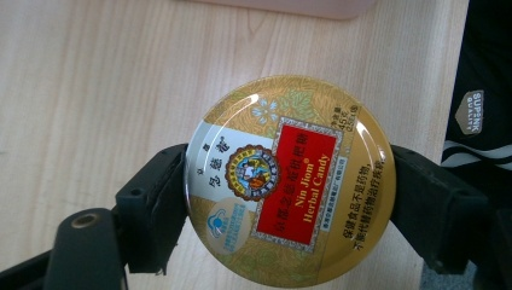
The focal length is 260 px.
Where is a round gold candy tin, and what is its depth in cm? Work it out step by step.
Pixel: (291, 180)
Opposite edges: (186, 181), (395, 181)
Apparent span = 395 - 186 = 209 px
Physical span: about 6.6 cm
Depth = focal length * physical span / apparent span = 260 * 6.6 / 209 = 8.2 cm
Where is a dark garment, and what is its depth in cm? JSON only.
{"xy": [482, 91], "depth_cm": 21.7}
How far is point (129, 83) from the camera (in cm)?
18.0
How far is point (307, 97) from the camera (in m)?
0.082
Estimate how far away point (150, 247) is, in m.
0.069
